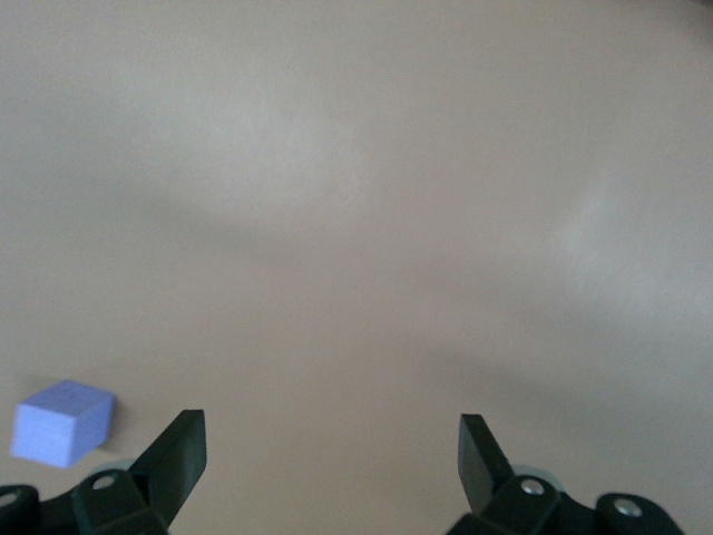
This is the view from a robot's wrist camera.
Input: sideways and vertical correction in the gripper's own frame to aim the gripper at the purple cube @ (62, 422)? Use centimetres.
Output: left: 28.5 cm, down: 11.0 cm
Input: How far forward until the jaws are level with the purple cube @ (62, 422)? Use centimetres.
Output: around 25.1 cm
